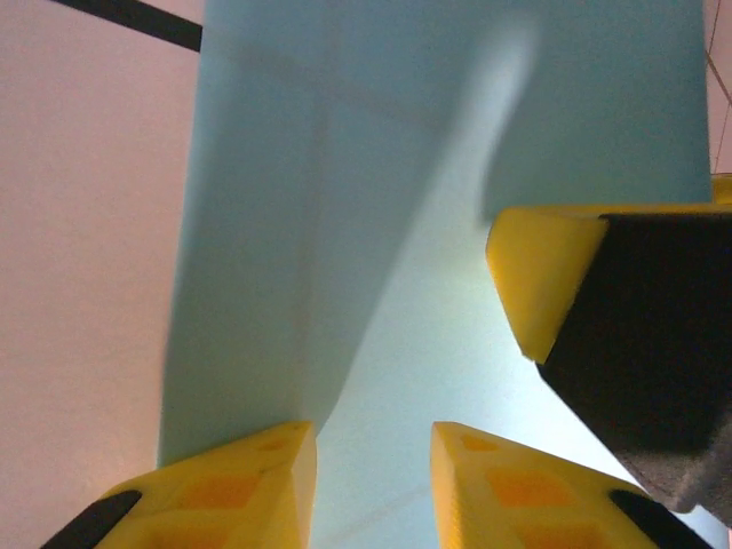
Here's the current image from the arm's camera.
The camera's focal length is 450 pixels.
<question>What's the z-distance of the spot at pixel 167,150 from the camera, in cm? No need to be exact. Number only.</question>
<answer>7</answer>
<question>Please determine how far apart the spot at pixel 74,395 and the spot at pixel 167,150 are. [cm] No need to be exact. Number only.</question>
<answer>4</answer>
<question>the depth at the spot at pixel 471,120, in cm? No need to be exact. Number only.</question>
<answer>12</answer>
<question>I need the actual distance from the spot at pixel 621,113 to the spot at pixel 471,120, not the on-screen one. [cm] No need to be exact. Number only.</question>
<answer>11</answer>
